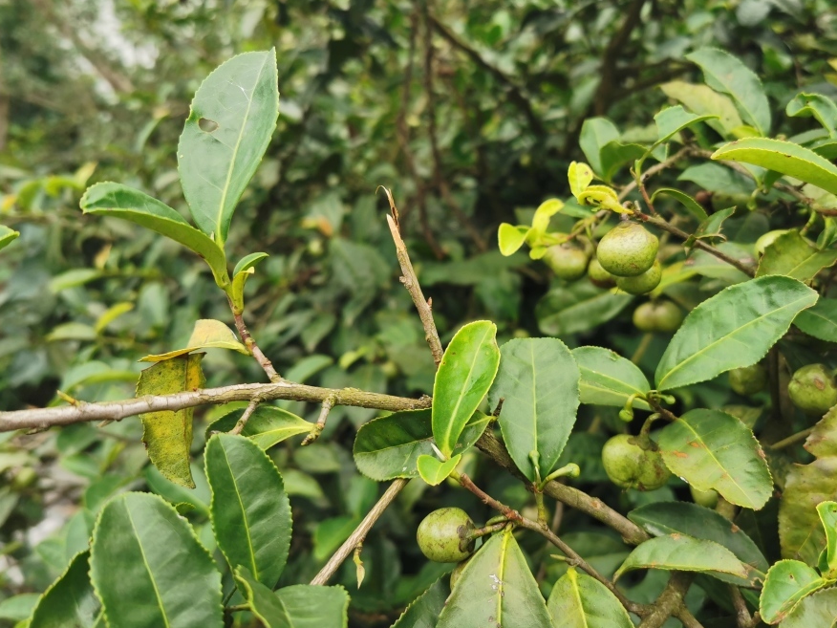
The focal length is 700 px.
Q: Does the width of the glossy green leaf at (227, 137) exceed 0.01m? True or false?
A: true
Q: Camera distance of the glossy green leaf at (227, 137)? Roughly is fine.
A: I'd say 0.21m.
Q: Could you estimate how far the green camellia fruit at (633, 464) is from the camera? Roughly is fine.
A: Close to 0.22m.
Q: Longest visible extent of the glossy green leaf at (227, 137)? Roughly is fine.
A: Roughly 0.05m.
